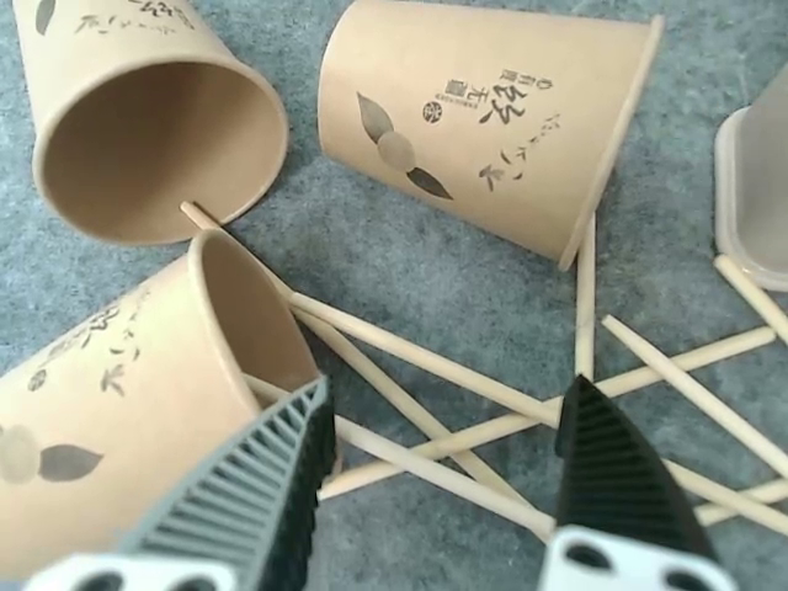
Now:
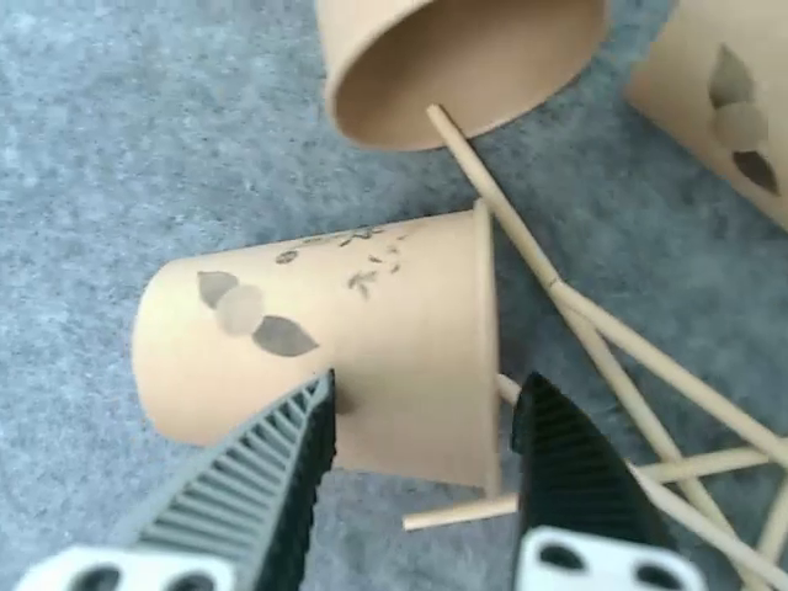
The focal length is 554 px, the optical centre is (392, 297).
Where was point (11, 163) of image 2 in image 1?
out of view
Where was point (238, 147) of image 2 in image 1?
[23, 275]
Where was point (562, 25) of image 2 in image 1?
[265, 115]
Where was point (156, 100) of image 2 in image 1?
out of view
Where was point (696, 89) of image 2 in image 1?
[359, 132]
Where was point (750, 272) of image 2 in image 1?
[491, 278]
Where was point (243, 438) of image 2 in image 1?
on the gripper
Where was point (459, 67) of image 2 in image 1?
[207, 169]
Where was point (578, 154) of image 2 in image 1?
[322, 215]
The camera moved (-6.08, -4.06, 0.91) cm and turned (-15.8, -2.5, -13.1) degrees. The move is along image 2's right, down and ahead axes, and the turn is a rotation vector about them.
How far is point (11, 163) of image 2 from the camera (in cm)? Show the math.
In image 1: out of view, so can't triangulate
Depth ≈ 18.5 cm
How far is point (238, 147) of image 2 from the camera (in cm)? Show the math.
In image 1: (23, 275)
Lens distortion: small
With the camera's turn undone = (23, 275) rotated by (15.8, 2.5, 13.1) degrees = (65, 34)
Parallax in x = 65 - 238 = -173 px
Pixels from centre = 65 - 392 = -327 px
Depth = (focal length × move right - pixels from centre × move ahead) / parallax = (554 × (-6.08) - (-327) × 0.91) / (-173) = (-3368.32 - (-297.57)) / (-173) = -3070.75 / (-173) = 17.8 cm
